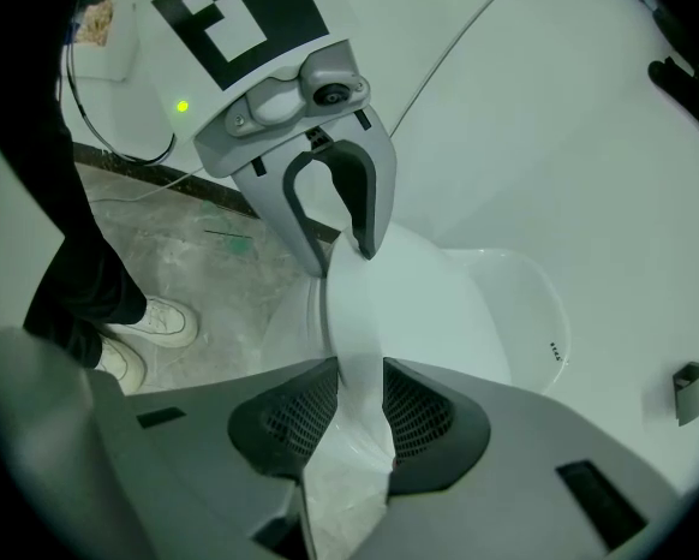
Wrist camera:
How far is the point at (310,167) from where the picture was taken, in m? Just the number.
0.519
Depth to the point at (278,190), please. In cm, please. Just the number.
10.0
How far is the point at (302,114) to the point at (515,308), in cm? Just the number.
55.3
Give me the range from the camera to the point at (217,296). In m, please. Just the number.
0.447
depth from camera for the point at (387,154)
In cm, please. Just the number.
10.7
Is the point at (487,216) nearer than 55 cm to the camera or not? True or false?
false
